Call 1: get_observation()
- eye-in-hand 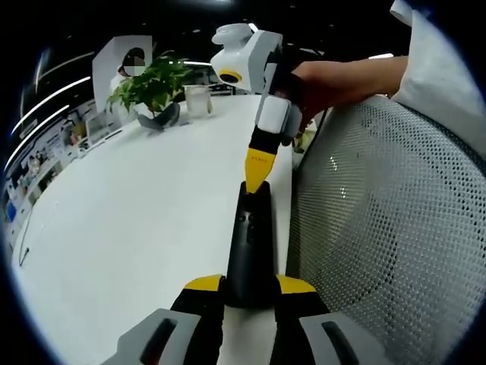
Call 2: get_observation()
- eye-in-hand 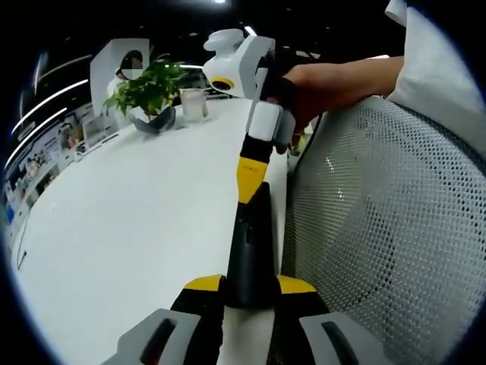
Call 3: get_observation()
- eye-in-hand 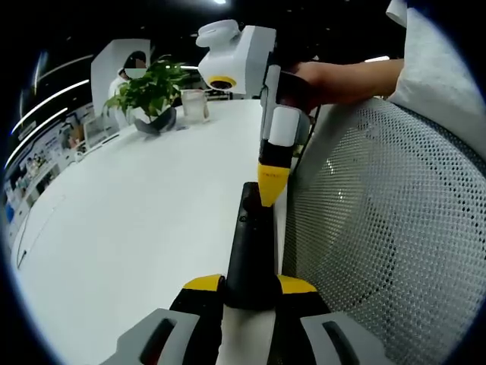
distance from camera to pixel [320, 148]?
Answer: That's 7.5 inches.
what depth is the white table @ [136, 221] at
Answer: Somewhere near 6.9 inches.
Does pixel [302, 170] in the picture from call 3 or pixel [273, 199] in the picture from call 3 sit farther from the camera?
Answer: Pixel [302, 170] in the picture from call 3 is the more distant one.
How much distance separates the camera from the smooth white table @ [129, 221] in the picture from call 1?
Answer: 6.8 inches from the camera.
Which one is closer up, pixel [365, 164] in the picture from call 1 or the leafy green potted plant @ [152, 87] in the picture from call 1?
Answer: Going with pixel [365, 164] in the picture from call 1.
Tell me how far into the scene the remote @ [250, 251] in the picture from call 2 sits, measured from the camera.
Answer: Somewhere near 5.1 inches.
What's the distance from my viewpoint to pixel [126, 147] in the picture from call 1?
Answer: Roughly 15.9 inches from the viewpoint.
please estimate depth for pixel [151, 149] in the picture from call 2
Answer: Close to 14.4 inches.
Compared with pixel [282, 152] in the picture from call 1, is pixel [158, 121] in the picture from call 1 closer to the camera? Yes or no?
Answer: No
